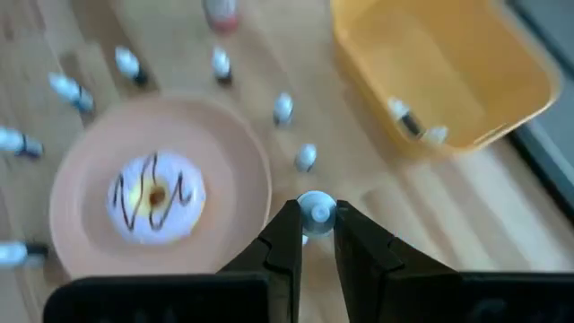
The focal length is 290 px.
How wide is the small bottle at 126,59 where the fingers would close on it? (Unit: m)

Best guess: 0.022 metres.

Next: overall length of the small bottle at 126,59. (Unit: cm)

Roughly 4.4 centimetres.

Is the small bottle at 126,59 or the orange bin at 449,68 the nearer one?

I'd say the small bottle.

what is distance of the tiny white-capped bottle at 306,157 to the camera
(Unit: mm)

It's about 268 millimetres away.

